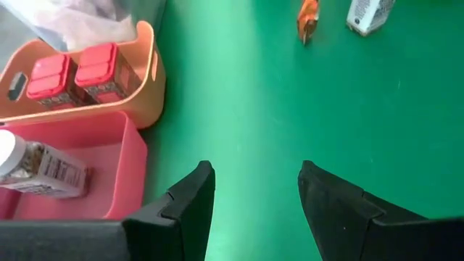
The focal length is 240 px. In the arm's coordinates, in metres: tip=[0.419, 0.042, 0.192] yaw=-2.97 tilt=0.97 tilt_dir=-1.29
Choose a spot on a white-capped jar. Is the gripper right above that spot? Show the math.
White-capped jar: at (36, 168)
Going straight down, the gripper lands at: (271, 241)
Offset right in the picture ≈ -0.221 m
Offset up in the picture ≈ 0.056 m
Picture right, in the arm's axes = (cos(yaw), sin(yaw)) = (cos(-2.97), sin(-2.97)) = (-0.985, -0.171)
Picture up, in the arm's axes = (-sin(yaw), cos(yaw)) = (0.171, -0.985)
Move = offset right × picture right + offset up × picture up = -0.221 × (-0.985, -0.171) + 0.056 × (0.171, -0.985) = (0.227, -0.017) m
New position = tip + move = (0.419, 0.042) + (0.227, -0.017) = (0.646, 0.025) m
Distance to move = √(0.227² + (-0.017)²) = 0.228 m
Lined up (within 0.02 m)? 0.228 ≥ 0.02, so no
